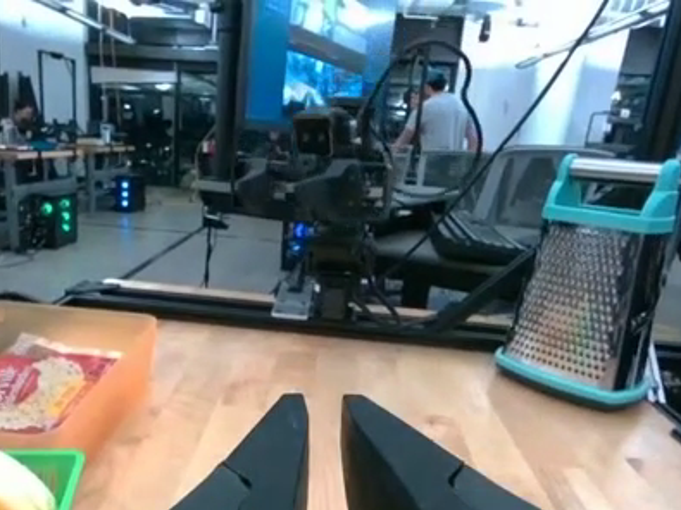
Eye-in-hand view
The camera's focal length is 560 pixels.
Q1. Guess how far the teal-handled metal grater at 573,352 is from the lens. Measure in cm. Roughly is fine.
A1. 60

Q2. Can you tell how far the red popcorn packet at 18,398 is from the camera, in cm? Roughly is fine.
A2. 44

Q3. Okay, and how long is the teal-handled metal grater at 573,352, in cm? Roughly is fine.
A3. 25

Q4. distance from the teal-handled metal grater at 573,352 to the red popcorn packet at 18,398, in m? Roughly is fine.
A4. 0.55

